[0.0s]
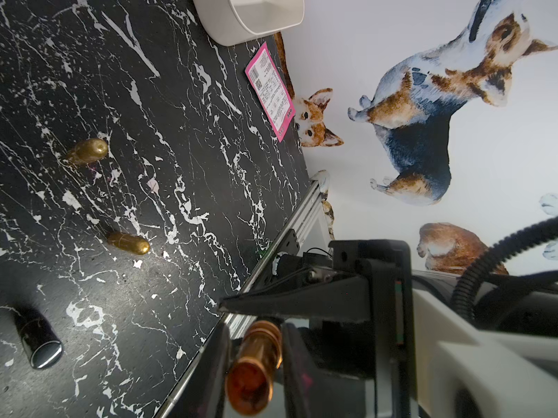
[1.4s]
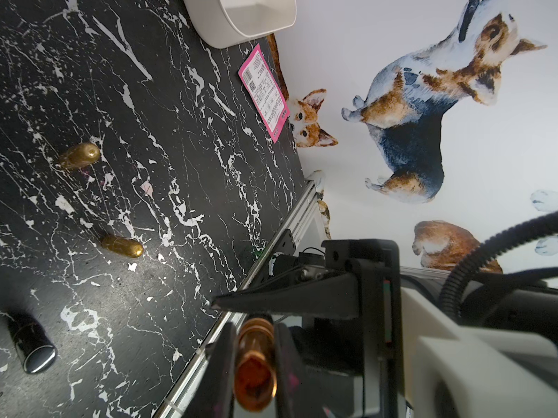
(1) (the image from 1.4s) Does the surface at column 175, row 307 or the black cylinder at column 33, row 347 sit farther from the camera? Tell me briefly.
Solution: The surface at column 175, row 307.
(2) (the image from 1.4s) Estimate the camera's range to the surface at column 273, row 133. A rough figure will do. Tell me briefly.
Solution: 22 inches or so.
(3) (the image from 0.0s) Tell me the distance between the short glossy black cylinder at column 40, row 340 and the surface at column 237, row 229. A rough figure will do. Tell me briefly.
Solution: Roughly 12 inches.
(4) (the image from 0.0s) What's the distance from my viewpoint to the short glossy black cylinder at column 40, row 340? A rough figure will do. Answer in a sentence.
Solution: The camera is 7 inches from the short glossy black cylinder at column 40, row 340.
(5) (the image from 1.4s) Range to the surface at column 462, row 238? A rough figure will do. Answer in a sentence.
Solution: I'd say 25 inches.
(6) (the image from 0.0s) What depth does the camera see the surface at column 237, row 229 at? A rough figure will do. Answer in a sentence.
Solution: I'd estimate 18 inches.
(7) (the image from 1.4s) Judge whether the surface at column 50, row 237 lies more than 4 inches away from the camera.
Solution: yes
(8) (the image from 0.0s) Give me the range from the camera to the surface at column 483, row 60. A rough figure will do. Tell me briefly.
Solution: Approximately 18 inches.
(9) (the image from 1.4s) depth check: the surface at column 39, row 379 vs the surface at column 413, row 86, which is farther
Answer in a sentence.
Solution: The surface at column 413, row 86 sits farther back.
